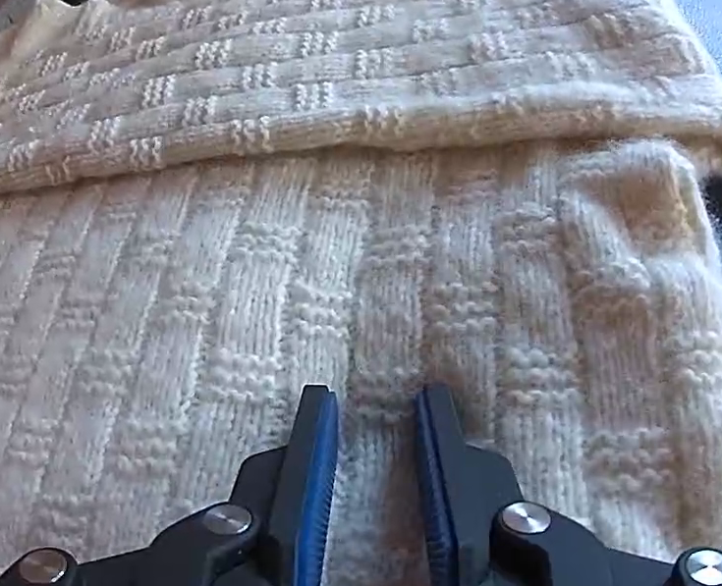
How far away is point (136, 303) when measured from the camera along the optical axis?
0.485 ft

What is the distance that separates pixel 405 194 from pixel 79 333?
93 mm

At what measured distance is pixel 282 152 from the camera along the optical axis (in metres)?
0.173

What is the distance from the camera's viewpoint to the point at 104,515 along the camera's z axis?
0.113 metres

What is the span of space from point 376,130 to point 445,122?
1.9 centimetres

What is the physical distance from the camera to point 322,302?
138 mm

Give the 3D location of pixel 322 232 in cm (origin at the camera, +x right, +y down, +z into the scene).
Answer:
(-1.0, -1.5, 15.1)

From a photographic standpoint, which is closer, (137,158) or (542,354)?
(542,354)

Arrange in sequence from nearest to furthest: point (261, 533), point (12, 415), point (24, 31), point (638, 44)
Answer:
point (261, 533) < point (12, 415) < point (638, 44) < point (24, 31)

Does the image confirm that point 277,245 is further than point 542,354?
Yes

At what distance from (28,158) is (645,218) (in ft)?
0.651

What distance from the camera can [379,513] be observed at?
0.106 meters

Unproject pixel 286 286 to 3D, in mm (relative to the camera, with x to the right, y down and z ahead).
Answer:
(-18, -2, 143)

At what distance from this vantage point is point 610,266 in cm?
12.2

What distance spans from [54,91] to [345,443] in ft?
0.654

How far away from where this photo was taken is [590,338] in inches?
4.50

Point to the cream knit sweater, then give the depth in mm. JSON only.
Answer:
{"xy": [189, 342], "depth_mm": 137}

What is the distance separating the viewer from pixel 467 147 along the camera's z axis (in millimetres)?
161
